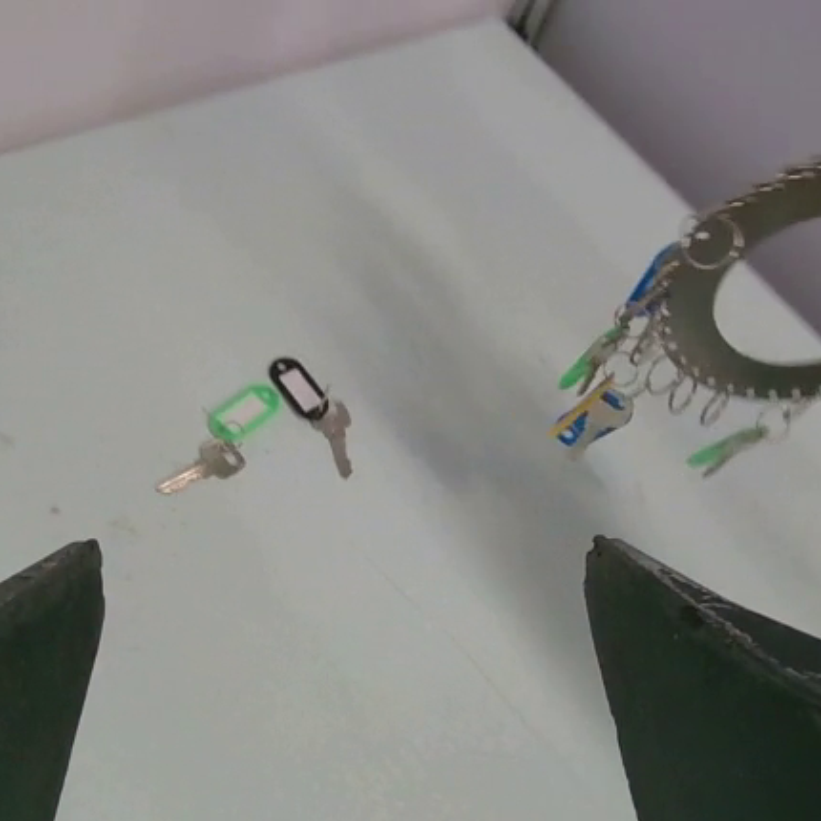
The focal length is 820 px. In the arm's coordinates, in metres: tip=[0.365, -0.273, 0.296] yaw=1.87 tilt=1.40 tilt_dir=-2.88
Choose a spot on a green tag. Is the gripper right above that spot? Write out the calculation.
Green tag: pixel (230, 428)
Where the gripper would land: (204, 792)
Gap right in the picture ≈ -0.003 m
Gap up in the picture ≈ 0.200 m
Picture right, in the arm's axes = (cos(yaw), sin(yaw)) = (cos(1.87), sin(1.87)) = (-0.295, 0.956)
Picture up, in the arm's axes = (-sin(yaw), cos(yaw)) = (-0.956, -0.295)
Move = gap right · picture right + gap up · picture up = -0.003 · (-0.295, 0.956) + 0.200 · (-0.956, -0.295) = (-0.190, -0.062) m
New position = tip + move = (0.365, -0.273) + (-0.190, -0.062) = (0.175, -0.335) m
Length of the move = √((-0.190)² + (-0.062)²) = 0.200 m
Lined up (within 0.02 m)? 0.200 ≥ 0.02, so no
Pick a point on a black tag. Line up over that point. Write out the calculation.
Black tag: pixel (306, 398)
Where the gripper would land: (204, 792)
Gap right in the picture ≈ 0.041 m
Gap up in the picture ≈ 0.229 m
Picture right, in the arm's axes = (cos(yaw), sin(yaw)) = (cos(1.87), sin(1.87)) = (-0.295, 0.956)
Picture up, in the arm's axes = (-sin(yaw), cos(yaw)) = (-0.956, -0.295)
Move = gap right · picture right + gap up · picture up = 0.041 · (-0.295, 0.956) + 0.229 · (-0.956, -0.295) = (-0.231, -0.028) m
New position = tip + move = (0.365, -0.273) + (-0.231, -0.028) = (0.134, -0.301) m
Length of the move = √((-0.231)² + (-0.028)²) = 0.233 m
Lined up before the move (within 0.02 m)? 0.233 ≥ 0.02, so no
